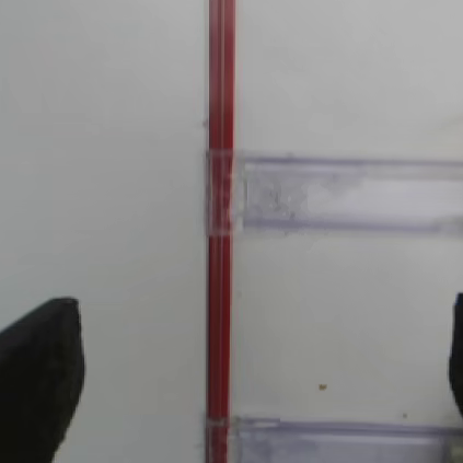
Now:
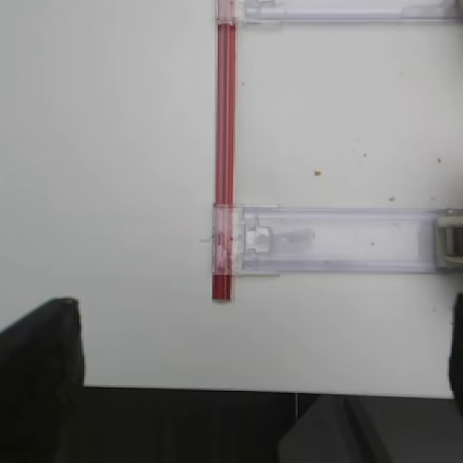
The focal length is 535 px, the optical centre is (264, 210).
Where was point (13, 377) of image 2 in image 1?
on the gripper
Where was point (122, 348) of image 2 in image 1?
out of view
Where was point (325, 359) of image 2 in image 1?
out of view
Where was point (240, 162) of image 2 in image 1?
[235, 379]
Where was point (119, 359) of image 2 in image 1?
out of view
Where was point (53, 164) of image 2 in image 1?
hidden
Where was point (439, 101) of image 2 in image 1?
out of view
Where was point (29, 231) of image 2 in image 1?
hidden
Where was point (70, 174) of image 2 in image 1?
hidden
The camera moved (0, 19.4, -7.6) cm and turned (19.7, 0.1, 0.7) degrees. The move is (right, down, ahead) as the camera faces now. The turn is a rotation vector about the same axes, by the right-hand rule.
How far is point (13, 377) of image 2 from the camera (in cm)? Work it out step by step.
Same point in image 1: it moves with the camera, so can't triangulate
Depth by eye ≈ 9.3 cm
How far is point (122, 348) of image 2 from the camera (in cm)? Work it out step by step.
Same point in image 1: out of view, so can't triangulate
Depth by eye ≈ 29.2 cm
